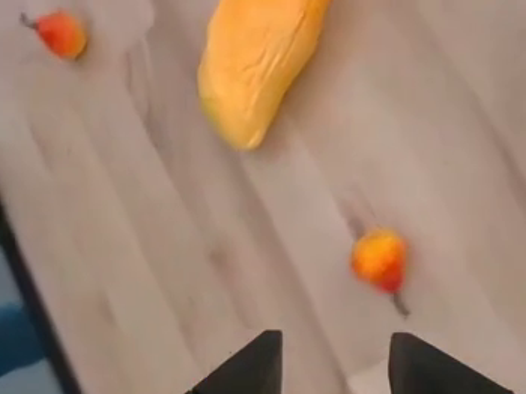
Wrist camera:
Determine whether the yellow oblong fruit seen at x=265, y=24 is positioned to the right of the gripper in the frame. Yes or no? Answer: No
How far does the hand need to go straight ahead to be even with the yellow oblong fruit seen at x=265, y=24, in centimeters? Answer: 18.2
